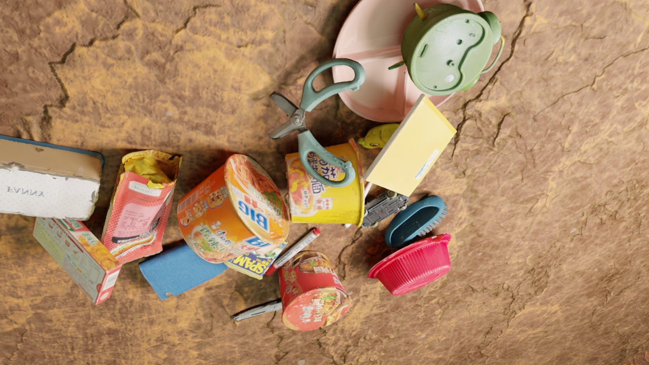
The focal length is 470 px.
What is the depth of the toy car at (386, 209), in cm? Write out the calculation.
Edges: (361, 226), (408, 197)
True span across the view: about 10.3 cm
Apparent span = sqrt((408 - 361)^2 + (226 - 197)^2) = 55 px
Distance from the camera = focal length * true span / apparent span = 470 * 10.3 / 55 = 88.0 cm
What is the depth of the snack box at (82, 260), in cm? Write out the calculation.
Edges: (36, 217), (109, 297)
True span across the view: about 15.6 cm
Apparent span = sqrt((109 - 36)^2 + (297 - 217)^2) = 108 px
Distance from the camera = focal length * true span / apparent span = 470 * 15.6 / 108 = 67.9 cm
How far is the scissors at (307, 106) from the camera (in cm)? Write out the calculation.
Edges: (335, 58), (335, 187)
True span across the view: about 17.8 cm
Apparent span = 187 - 58 = 129 px
Distance from the camera = focal length * true span / apparent span = 470 * 17.8 / 129 = 64.9 cm
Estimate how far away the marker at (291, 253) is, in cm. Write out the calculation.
Edges: (265, 274), (319, 229)
True span across the view: about 13.7 cm
Apparent span = sqrt((319 - 265)^2 + (274 - 229)^2) = 70 px
Distance from the camera = focal length * true span / apparent span = 470 * 13.7 / 70 = 92.0 cm
